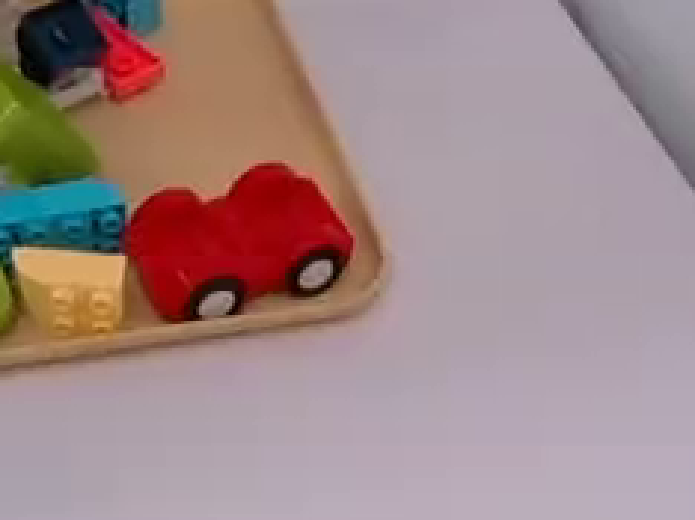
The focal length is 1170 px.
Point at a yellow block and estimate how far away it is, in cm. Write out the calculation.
Pixel: (72, 289)
Edges: (19, 288), (119, 297)
Span in pixels = sqrt((119 - 19)^2 + (297 - 288)^2) = 100 px
Physical span: about 4.2 cm
Distance from the camera = focal length * physical span / span in pixels = 1170 * 4.2 / 100 = 49.1 cm
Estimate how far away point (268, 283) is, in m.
0.508
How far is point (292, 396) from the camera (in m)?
0.491
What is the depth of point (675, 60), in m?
0.636
